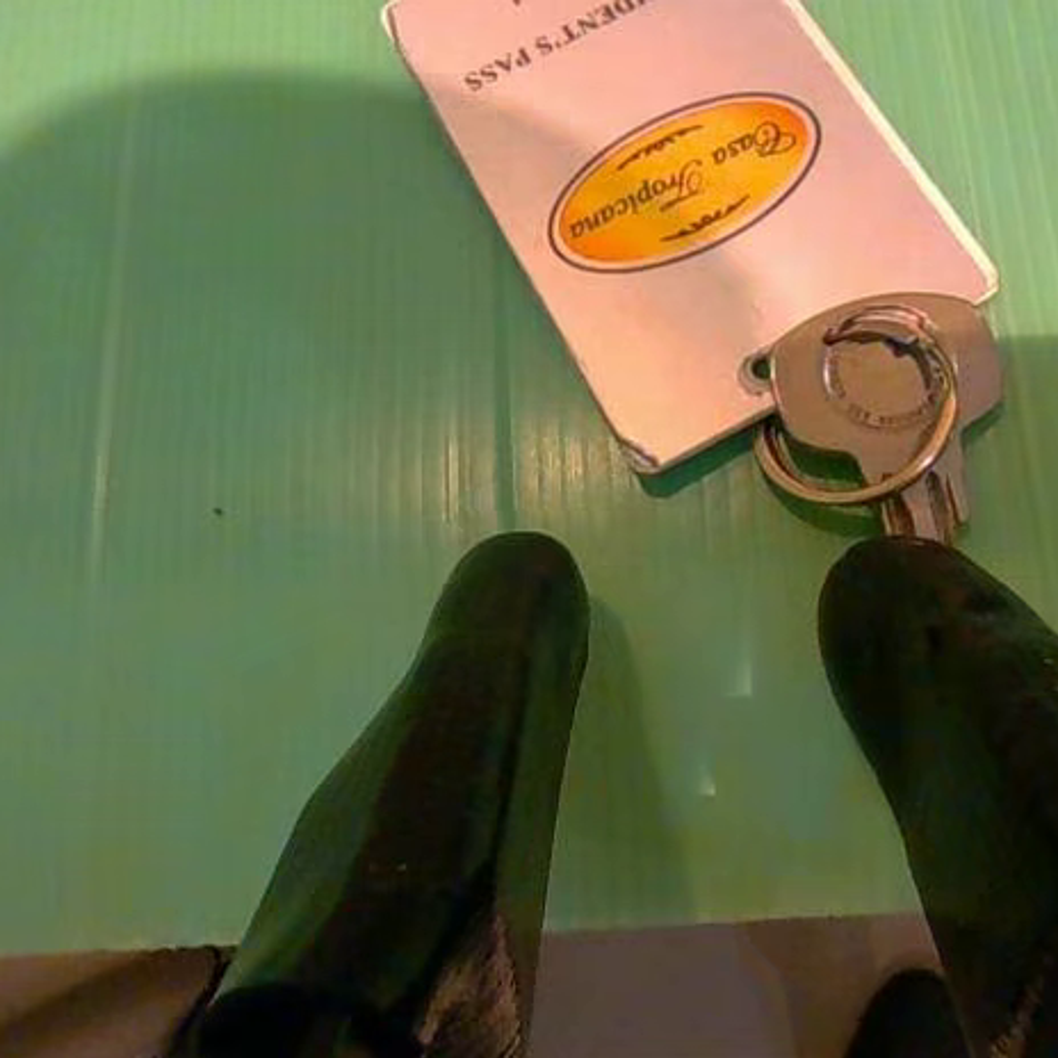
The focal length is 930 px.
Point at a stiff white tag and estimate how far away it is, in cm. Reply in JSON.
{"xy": [666, 183], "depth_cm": 12.3}
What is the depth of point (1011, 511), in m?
0.110
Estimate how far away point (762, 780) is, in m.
0.103
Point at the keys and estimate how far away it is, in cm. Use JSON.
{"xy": [883, 411], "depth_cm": 10.5}
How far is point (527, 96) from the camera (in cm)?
13.0
